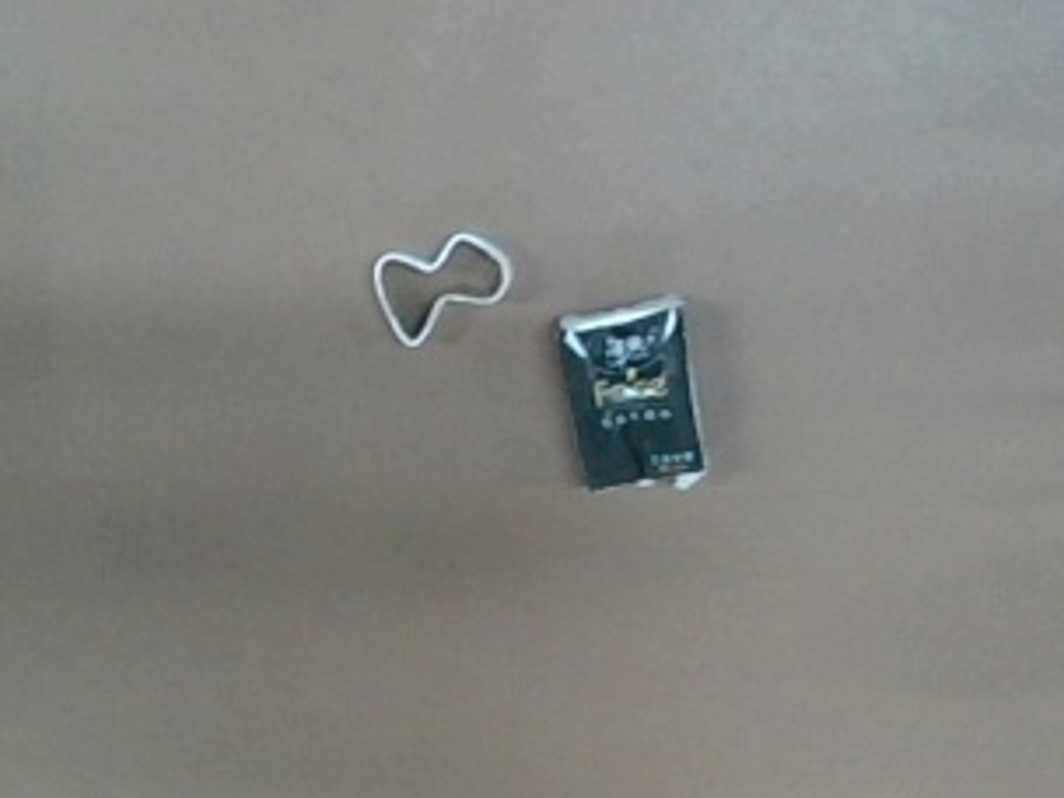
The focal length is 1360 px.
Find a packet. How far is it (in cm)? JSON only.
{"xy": [645, 400], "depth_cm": 56.3}
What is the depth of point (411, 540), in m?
0.60
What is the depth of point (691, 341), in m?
0.59
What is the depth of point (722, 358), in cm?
58.6
